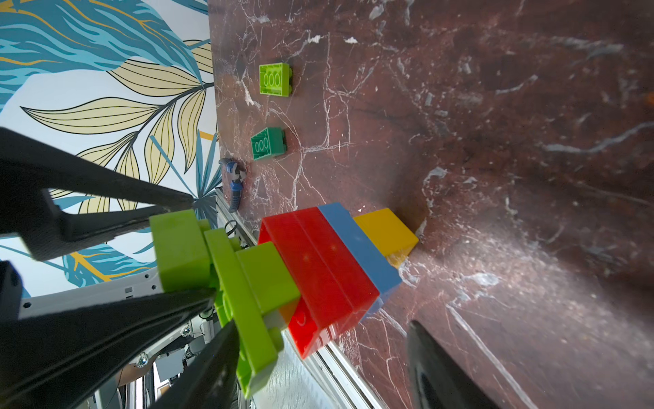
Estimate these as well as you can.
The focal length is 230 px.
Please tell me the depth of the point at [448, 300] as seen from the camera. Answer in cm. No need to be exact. 15 cm, roughly.
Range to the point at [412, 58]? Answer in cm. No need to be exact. About 15 cm from the camera.
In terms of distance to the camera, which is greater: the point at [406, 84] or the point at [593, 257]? The point at [406, 84] sits farther back.
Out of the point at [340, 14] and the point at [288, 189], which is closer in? the point at [340, 14]
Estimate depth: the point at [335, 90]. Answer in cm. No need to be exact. Depth: 21 cm.
